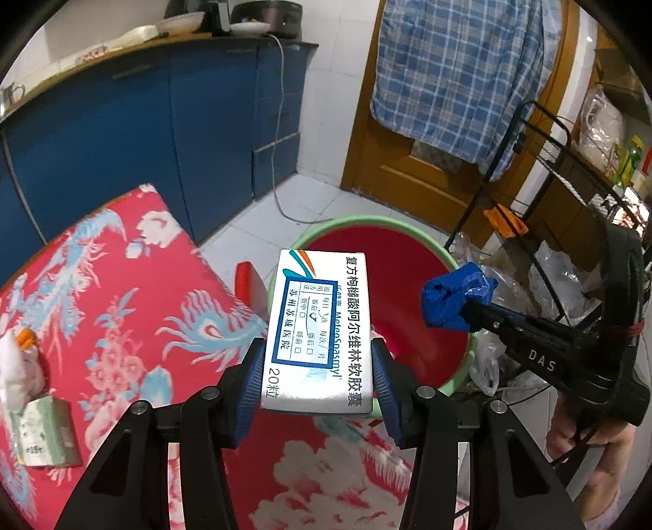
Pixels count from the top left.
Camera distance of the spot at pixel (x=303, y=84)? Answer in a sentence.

The spot at pixel (x=303, y=84) lies at roughly 97 cm from the camera.

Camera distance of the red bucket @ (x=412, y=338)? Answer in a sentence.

The red bucket @ (x=412, y=338) lies at roughly 41 cm from the camera.

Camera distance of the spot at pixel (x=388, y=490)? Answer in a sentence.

The spot at pixel (x=388, y=490) lies at roughly 12 cm from the camera.

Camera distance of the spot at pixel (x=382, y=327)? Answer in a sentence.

The spot at pixel (x=382, y=327) lies at roughly 47 cm from the camera.

